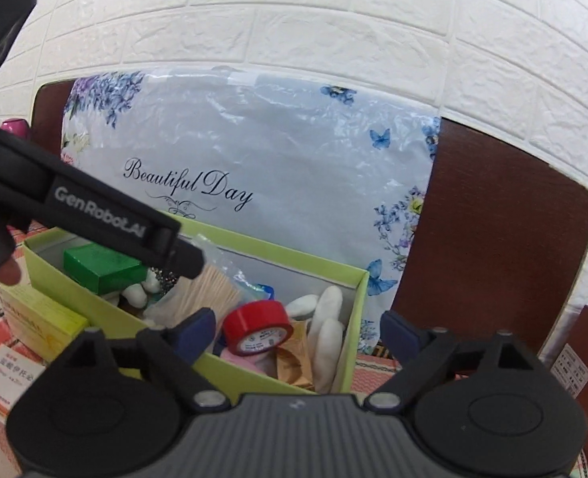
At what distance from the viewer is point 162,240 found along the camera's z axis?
100mm

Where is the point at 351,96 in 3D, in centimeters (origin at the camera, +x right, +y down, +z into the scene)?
(5.1, -12.5, 23.8)

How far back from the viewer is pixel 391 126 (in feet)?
0.772

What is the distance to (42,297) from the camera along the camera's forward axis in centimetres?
16.2

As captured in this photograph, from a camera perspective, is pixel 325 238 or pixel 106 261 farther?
pixel 325 238

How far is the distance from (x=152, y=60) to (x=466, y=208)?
39.4 centimetres

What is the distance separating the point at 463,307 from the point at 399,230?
10.7cm

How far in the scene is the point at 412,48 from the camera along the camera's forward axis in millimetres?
228

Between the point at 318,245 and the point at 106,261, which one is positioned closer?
the point at 106,261

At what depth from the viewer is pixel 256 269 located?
11.56 inches

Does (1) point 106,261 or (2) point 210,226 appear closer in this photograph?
(1) point 106,261

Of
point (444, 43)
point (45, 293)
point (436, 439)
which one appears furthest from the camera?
point (444, 43)

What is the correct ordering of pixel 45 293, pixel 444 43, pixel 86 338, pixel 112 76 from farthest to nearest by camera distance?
pixel 112 76, pixel 444 43, pixel 45 293, pixel 86 338

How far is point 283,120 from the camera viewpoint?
10.13 inches

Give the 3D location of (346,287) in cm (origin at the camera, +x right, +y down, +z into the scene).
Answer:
(4.9, 4.6, 27.5)

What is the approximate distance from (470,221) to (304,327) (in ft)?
0.580

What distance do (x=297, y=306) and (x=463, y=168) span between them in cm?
19.6

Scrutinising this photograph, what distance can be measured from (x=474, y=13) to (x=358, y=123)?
0.189 metres

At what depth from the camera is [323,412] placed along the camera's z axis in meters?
0.053

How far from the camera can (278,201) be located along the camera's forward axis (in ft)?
0.913

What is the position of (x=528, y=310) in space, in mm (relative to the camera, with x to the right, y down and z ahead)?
(252, 76, 240)

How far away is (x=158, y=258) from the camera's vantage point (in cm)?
10.0

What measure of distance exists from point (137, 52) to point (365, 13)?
0.288 metres
